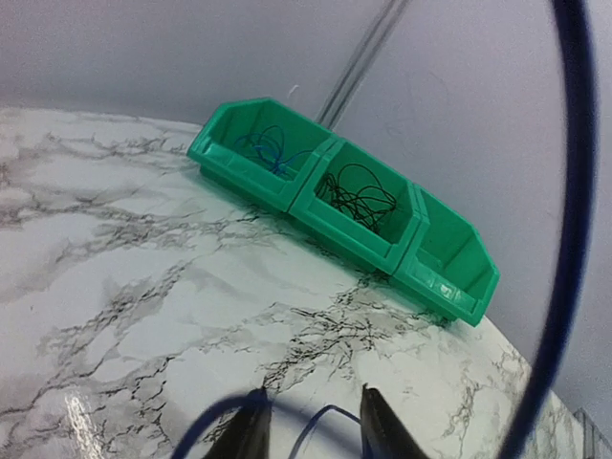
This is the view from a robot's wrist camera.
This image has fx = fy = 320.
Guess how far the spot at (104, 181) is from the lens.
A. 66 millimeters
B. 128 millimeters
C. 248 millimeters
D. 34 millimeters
C
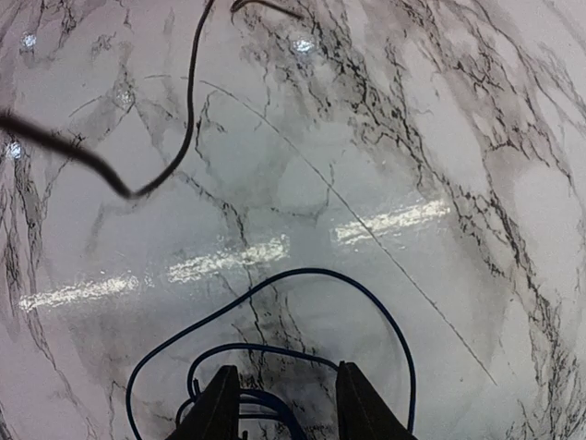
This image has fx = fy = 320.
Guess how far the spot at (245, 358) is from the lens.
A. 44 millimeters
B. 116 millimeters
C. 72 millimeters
B
